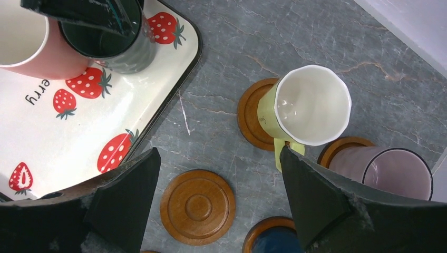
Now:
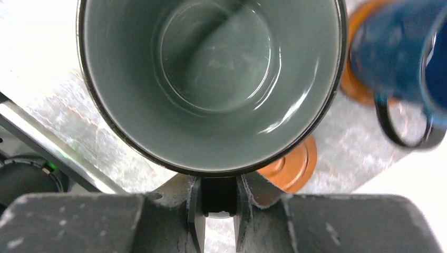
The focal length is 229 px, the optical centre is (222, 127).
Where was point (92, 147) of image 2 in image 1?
out of view
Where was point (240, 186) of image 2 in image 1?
on the gripper
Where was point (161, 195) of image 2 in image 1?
on the gripper
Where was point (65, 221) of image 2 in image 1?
on the gripper
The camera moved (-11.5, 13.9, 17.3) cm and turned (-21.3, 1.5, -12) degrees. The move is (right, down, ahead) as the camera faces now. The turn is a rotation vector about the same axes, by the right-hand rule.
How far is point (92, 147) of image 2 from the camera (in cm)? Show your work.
In image 1: out of view, so can't triangulate
Depth by eye ≈ 24.1 cm
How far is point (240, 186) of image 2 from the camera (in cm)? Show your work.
In image 1: it moves with the camera, so can't triangulate
Depth by eye ≈ 8.5 cm
